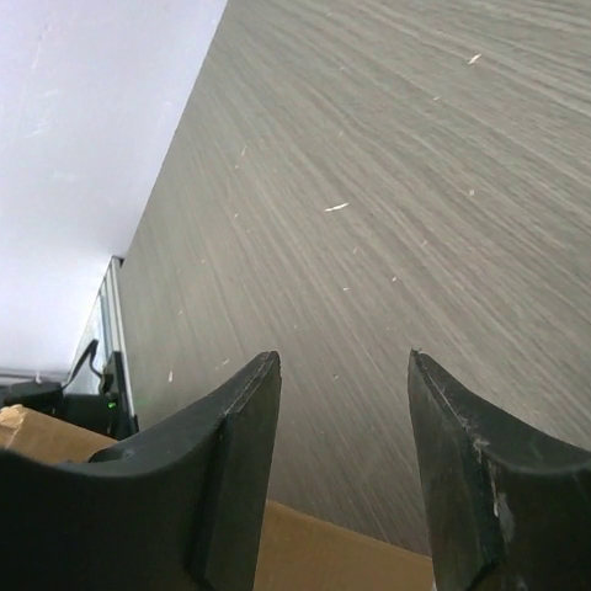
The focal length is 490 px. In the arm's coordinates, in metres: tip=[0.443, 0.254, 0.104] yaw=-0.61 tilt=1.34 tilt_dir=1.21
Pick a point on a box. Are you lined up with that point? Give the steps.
Box: pixel (308, 554)
Where the gripper would land if lowered vertically: (496, 392)
Offset right in the picture ≈ -0.031 m
Offset up in the picture ≈ -0.058 m
Picture right, in the arm's axes = (cos(yaw), sin(yaw)) = (cos(-0.61), sin(-0.61)) = (0.820, -0.573)
Picture up, in the arm's axes = (-sin(yaw), cos(yaw)) = (0.573, 0.820)
Move = offset right · picture right + offset up · picture up = -0.031 · (0.820, -0.573) + (-0.058) · (0.573, 0.820) = (-0.059, -0.030) m
New position = tip + move = (0.443, 0.254) + (-0.059, -0.030) = (0.384, 0.224) m
Distance to move = √((-0.059)² + (-0.030)²) = 0.066 m
Lined up (within 0.02 m)? 0.066 ≥ 0.02, so no
